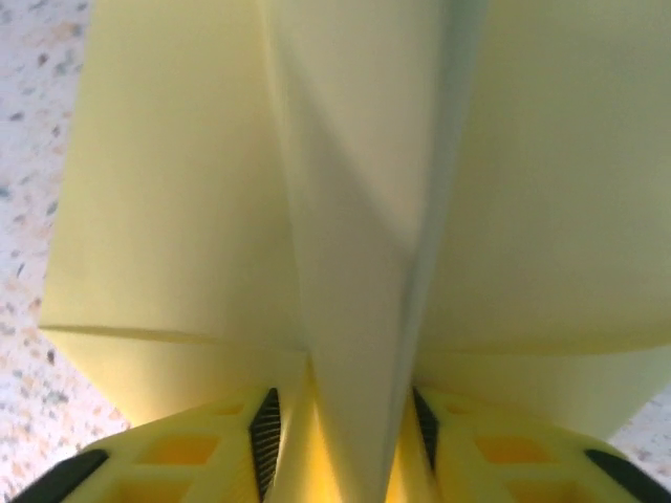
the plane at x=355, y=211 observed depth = 84 millimeters
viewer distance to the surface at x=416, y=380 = 90 millimeters
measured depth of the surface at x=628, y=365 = 83 millimeters
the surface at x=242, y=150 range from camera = 84 millimeters
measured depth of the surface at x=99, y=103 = 85 millimeters
